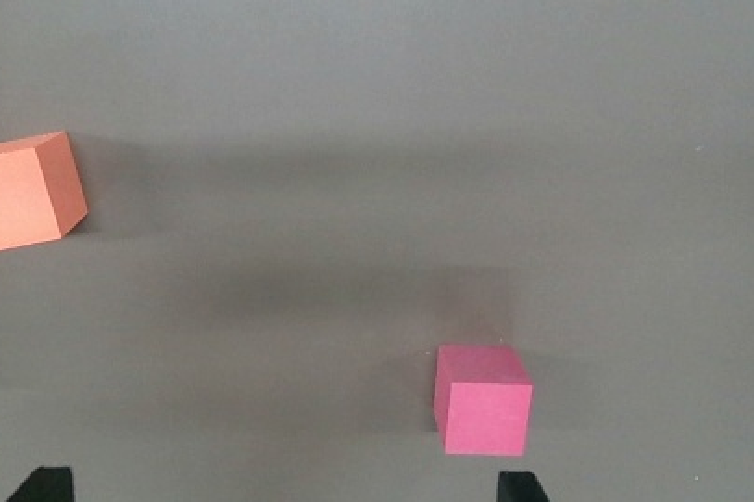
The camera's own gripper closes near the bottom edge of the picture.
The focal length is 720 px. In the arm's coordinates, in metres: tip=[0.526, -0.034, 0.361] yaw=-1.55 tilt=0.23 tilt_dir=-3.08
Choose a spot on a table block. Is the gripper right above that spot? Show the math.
Table block: at (17, 189)
Spot straight below the gripper: (313, 143)
Gap right in the image ≈ -0.187 m
Gap up in the image ≈ -0.011 m
Image right, in the arm's axes = (cos(yaw), sin(yaw)) = (cos(-1.55), sin(-1.55)) = (0.021, -1.000)
Image up, in the arm's axes = (-sin(yaw), cos(yaw)) = (1.000, 0.021)
Move = gap right × image right + gap up × image up = -0.187 × (0.021, -1.000) + (-0.011) × (1.000, 0.021) = (-0.015, 0.187) m
Goal = tip + move = (0.526, -0.034) + (-0.015, 0.187) = (0.511, 0.153) m
Length of the move = √((-0.015)² + 0.187²) = 0.188 m
Lined up (within 0.02 m)? 0.188 ≥ 0.02, so no
